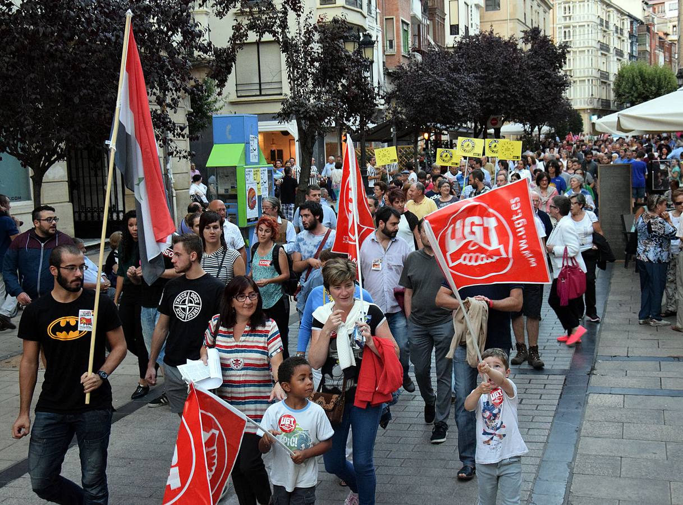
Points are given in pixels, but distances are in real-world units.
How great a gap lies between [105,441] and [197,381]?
30.6 inches

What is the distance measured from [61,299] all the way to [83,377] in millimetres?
489

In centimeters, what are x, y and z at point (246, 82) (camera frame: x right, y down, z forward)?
(-421, -753, 3684)

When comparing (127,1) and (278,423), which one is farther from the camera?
(127,1)

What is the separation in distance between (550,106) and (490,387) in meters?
42.2

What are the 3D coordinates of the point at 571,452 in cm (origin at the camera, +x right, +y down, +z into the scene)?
(181, 157, 653)

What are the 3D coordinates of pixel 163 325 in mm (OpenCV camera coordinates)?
(-1284, 523, 5977)

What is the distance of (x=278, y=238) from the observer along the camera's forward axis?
8930mm

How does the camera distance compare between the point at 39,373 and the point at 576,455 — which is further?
the point at 39,373

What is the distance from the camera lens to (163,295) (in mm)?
6031

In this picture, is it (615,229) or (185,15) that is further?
(615,229)

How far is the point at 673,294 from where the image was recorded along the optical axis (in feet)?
37.6

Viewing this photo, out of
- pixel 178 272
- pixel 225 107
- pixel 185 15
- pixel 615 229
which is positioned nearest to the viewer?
pixel 178 272

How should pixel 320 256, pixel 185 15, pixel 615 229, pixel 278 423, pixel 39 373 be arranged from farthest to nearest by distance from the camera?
pixel 615 229, pixel 185 15, pixel 39 373, pixel 320 256, pixel 278 423

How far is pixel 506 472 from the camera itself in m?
4.86

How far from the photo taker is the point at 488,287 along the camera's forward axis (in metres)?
6.12

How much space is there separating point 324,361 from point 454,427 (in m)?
2.64

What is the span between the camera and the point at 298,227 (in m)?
11.4

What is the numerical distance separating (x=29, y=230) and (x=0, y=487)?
342 cm

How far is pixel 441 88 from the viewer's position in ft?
111

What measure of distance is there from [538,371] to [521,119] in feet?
121

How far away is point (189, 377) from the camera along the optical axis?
15.2 feet

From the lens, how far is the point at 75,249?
496 cm
